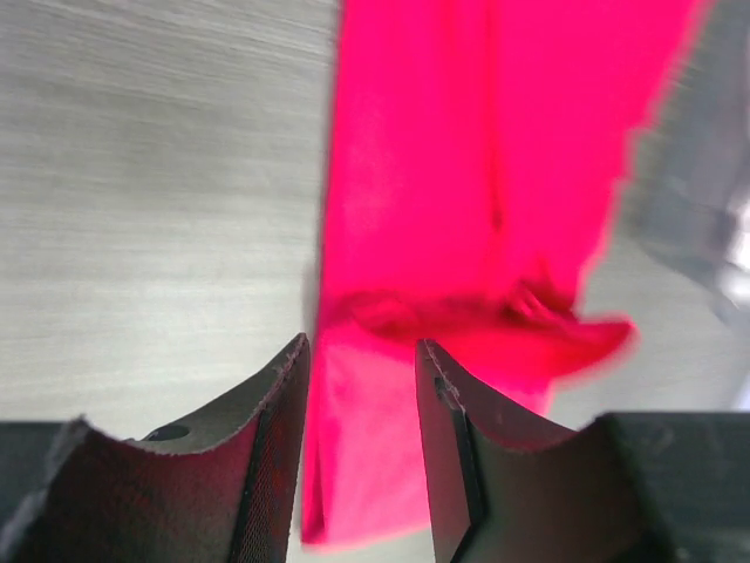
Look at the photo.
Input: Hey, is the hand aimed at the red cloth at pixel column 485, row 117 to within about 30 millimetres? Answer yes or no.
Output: no
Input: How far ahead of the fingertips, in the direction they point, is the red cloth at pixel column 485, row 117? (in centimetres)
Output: 15
